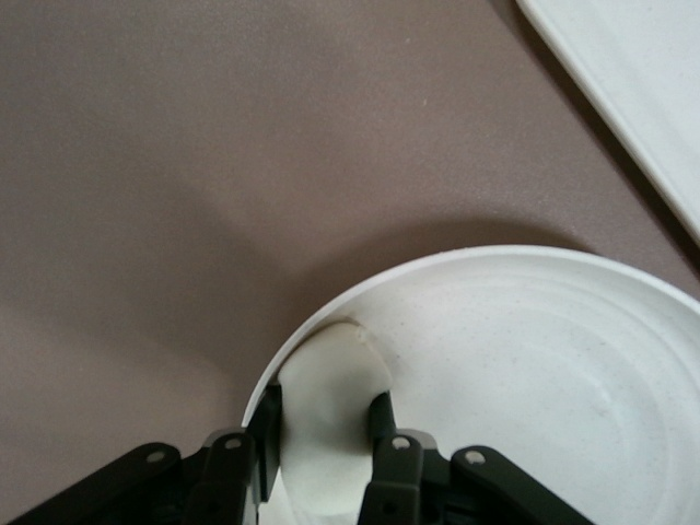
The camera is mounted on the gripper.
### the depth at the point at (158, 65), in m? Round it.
0.14

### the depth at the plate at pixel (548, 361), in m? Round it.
0.16

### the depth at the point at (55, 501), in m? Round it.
0.09

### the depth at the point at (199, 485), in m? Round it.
0.09

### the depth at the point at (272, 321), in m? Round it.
0.17

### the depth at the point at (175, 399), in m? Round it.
0.18

